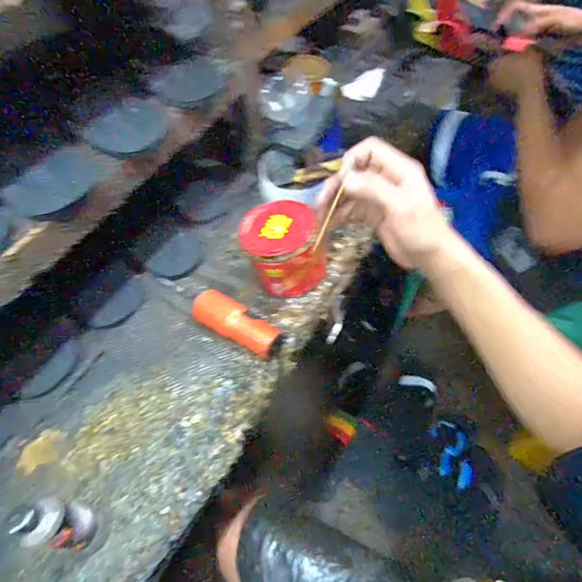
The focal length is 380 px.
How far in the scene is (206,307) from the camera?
1.658 ft

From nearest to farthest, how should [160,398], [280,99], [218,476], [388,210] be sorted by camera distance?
[388,210] → [218,476] → [160,398] → [280,99]

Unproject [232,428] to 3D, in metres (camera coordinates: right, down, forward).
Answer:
(-0.070, 0.163, 0.453)

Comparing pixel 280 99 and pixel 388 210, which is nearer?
pixel 388 210

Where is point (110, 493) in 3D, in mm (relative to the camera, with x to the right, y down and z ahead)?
(-205, 229, 432)

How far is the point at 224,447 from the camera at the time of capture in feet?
1.46

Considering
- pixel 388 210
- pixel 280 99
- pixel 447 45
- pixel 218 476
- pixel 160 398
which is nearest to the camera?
pixel 388 210

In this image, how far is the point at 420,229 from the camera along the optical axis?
13.83 inches

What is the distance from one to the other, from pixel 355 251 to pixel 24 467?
1.673ft

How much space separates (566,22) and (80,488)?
104.0 cm

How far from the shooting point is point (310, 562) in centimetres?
47.4

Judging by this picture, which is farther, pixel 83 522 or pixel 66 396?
pixel 66 396

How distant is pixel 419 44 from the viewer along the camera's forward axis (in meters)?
0.91

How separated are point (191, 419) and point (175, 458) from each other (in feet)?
0.15

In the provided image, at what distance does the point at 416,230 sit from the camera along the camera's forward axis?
352mm

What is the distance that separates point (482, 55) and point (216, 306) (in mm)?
835

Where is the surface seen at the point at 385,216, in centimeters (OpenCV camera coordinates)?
(8.8, -7.0, 35.4)

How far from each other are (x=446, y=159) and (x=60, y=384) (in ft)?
3.07

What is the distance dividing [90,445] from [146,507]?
0.11 metres

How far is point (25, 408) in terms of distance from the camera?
1.568ft

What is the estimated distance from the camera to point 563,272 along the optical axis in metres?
0.68

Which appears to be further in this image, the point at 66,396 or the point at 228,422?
the point at 66,396

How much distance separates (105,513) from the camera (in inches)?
16.58
